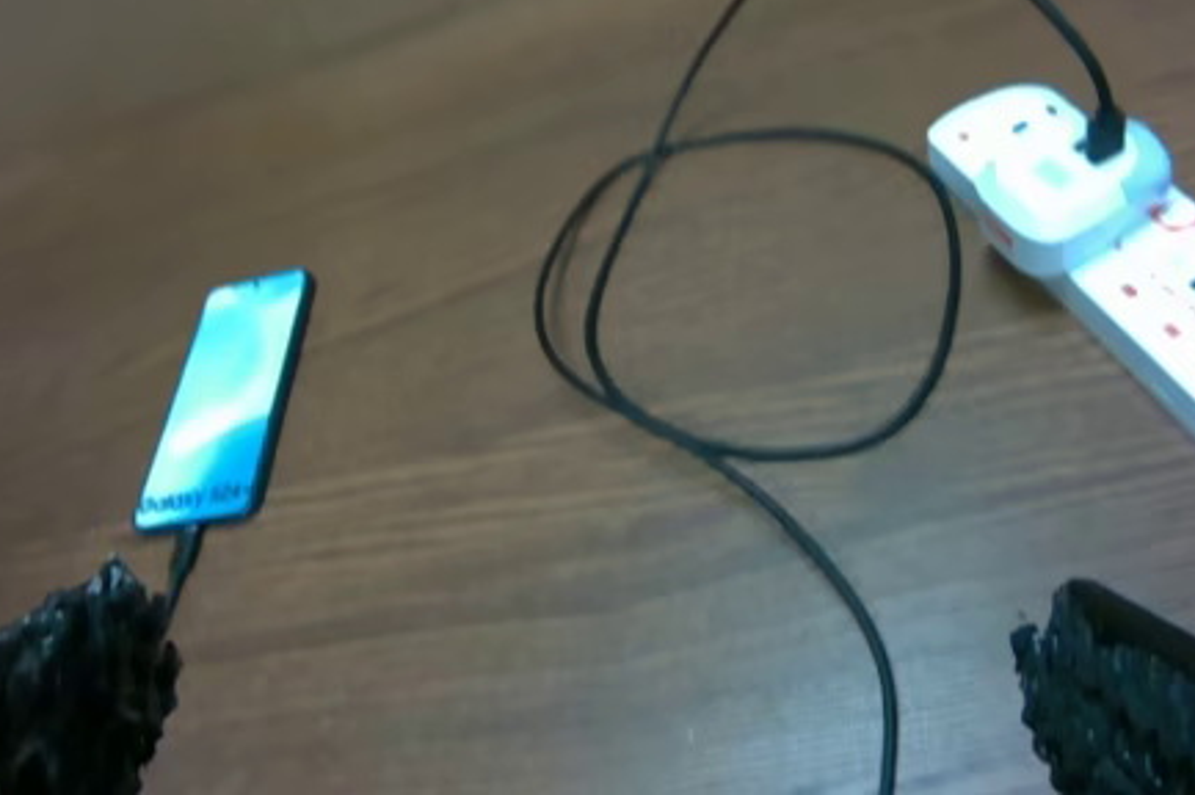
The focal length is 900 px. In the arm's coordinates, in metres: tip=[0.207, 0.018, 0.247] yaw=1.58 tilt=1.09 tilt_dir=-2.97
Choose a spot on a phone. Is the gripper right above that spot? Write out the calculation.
Phone: pixel (224, 418)
Where the gripper would land: below the image
Offset right in the image: about -0.303 m
Offset up in the image: about 0.205 m
Image right, in the arm's axes = (cos(yaw), sin(yaw)) = (cos(1.58), sin(1.58)) = (-0.009, 1.000)
Image up, in the arm's axes = (-sin(yaw), cos(yaw)) = (-1.000, -0.009)
Move = offset right * image right + offset up * image up = -0.303 * (-0.009, 1.000) + 0.205 * (-1.000, -0.009) = (-0.202, -0.305) m
Target = tip + move = (0.207, 0.018) + (-0.202, -0.305) = (0.005, -0.287) m
Length of the move = sqrt((-0.202)^2 + (-0.305)^2) = 0.366 m
Lined up (within 0.02 m)? 0.366 >= 0.02, so no
